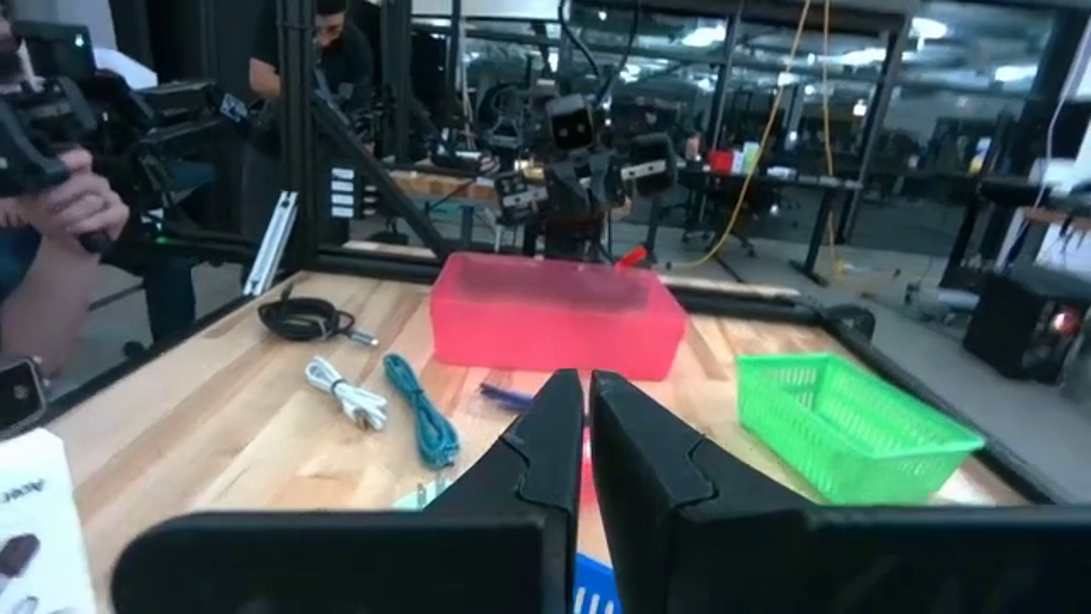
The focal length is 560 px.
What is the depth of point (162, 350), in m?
0.51
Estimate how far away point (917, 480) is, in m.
0.39
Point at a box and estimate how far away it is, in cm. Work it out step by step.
Location: (529, 314)
Edges: (430, 306), (686, 328)
Size in pixels = √((686 - 430)² + (328 - 306)²) = 257 px
Real size ≈ 24.8 cm
Depth = focal length · real size / size in pixels = 560 · 24.8 / 257 = 54.0 cm
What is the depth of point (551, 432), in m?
0.08
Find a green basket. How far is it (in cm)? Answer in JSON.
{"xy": [861, 468], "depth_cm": 38.3}
